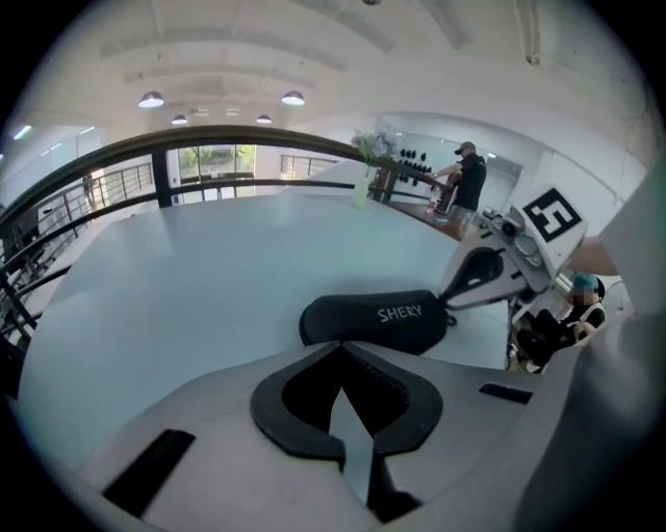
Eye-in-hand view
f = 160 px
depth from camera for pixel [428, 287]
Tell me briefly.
About 10in.
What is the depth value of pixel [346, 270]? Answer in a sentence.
It's 10in away.
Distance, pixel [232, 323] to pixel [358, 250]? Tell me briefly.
~10in
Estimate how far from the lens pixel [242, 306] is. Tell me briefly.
Maybe 7in.
